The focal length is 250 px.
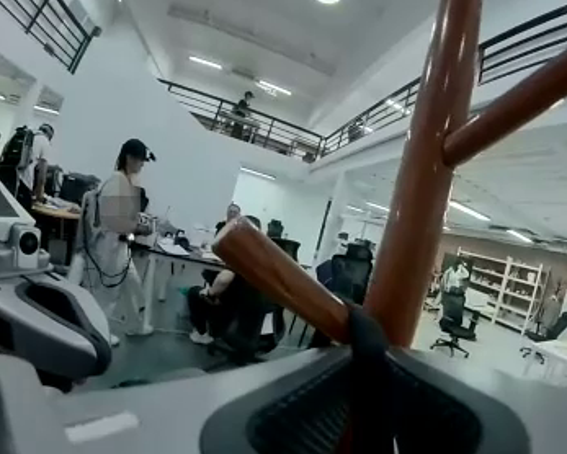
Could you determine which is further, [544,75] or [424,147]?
[424,147]

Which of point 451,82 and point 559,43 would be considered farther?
point 559,43

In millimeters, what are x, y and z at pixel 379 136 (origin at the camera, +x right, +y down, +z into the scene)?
(1287, -1300, 3157)

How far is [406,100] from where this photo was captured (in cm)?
309.2

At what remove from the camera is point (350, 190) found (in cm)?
438.1

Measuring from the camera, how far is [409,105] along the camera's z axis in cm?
301.0

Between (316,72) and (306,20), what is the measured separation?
1596 millimetres

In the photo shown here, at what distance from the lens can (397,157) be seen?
2.837 m

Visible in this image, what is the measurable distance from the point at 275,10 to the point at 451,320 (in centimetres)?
695.3

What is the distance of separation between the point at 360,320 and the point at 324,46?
6.445 meters

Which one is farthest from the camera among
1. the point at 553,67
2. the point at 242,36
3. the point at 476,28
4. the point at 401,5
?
the point at 242,36

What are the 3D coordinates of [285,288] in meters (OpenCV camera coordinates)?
(0.000, 0.026, 0.108)

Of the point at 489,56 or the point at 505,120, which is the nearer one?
the point at 505,120

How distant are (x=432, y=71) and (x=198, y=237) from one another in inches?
129.49

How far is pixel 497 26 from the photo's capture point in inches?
61.42

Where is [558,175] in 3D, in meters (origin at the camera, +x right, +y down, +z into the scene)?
(2.959, -0.615, 1.585)

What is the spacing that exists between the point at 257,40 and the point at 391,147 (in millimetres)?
4787

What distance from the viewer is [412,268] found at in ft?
0.369

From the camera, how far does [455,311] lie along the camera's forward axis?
3222mm

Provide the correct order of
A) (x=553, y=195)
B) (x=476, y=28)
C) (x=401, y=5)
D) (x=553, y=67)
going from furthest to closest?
1. (x=401, y=5)
2. (x=553, y=195)
3. (x=476, y=28)
4. (x=553, y=67)

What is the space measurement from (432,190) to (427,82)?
70 mm

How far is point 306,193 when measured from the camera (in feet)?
22.042

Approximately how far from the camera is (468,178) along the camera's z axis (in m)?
2.922
